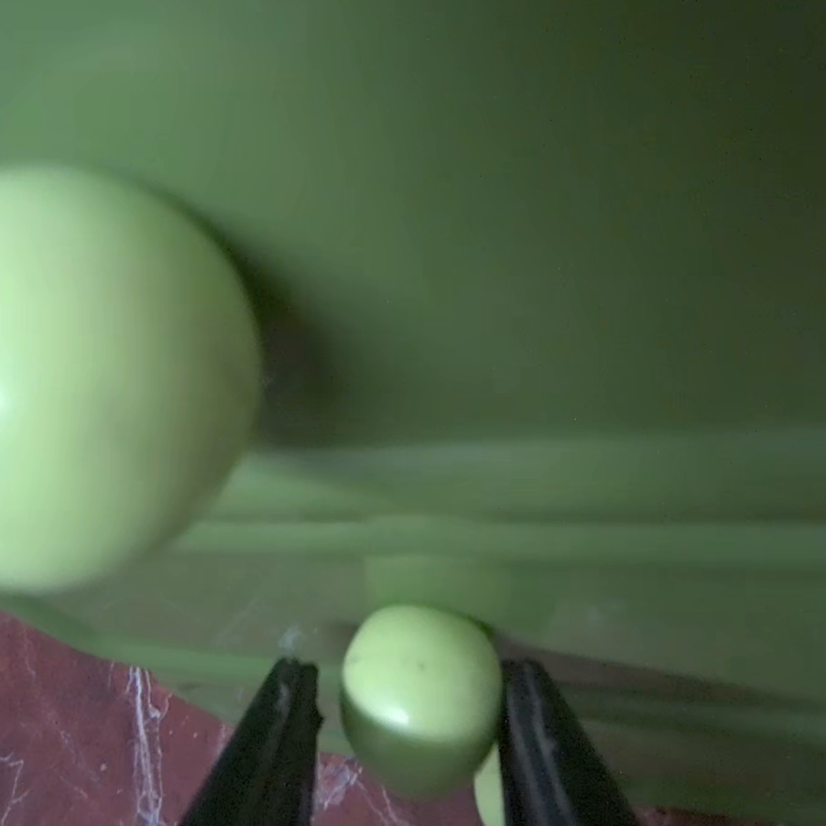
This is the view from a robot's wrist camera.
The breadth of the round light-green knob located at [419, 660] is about 2.1 centimeters.
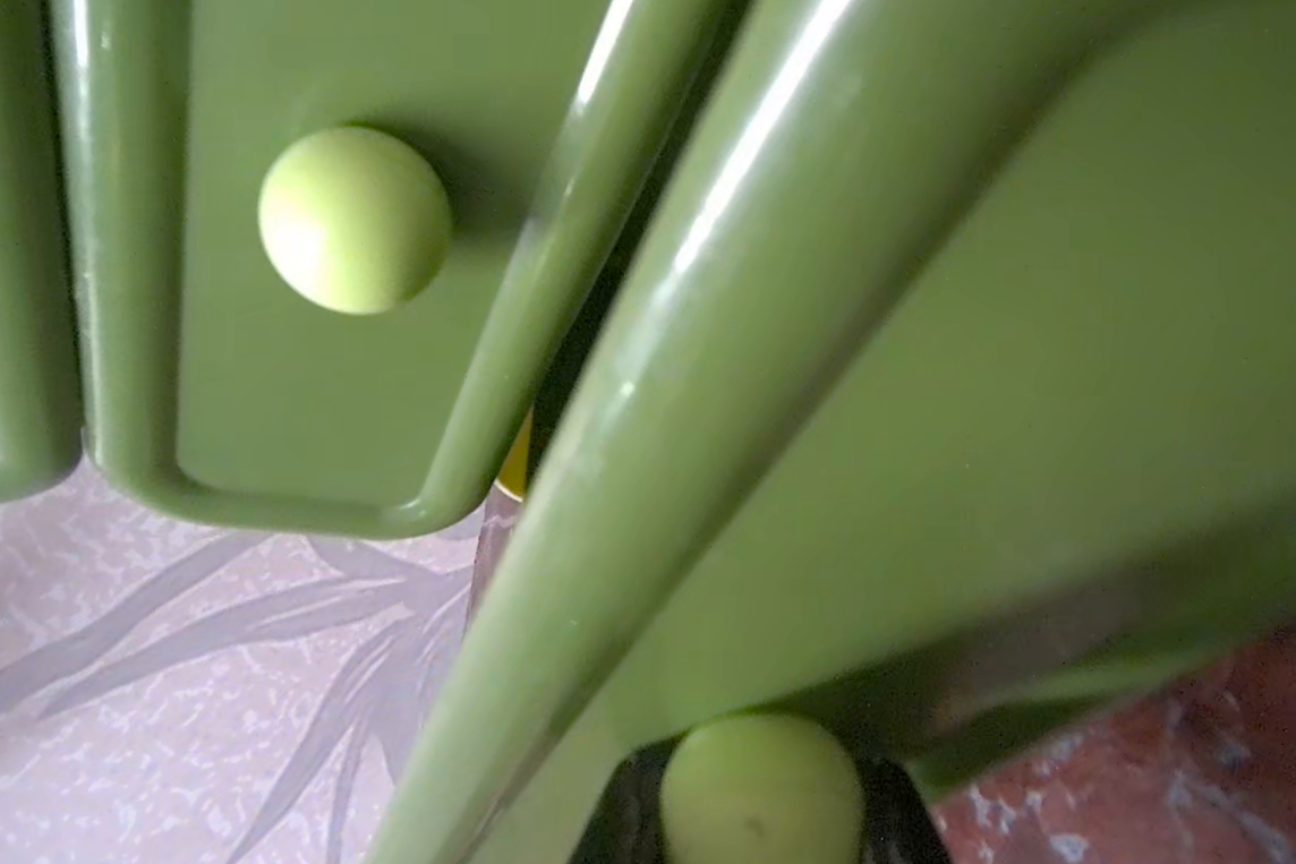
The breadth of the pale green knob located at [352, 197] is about 2.5 centimeters.
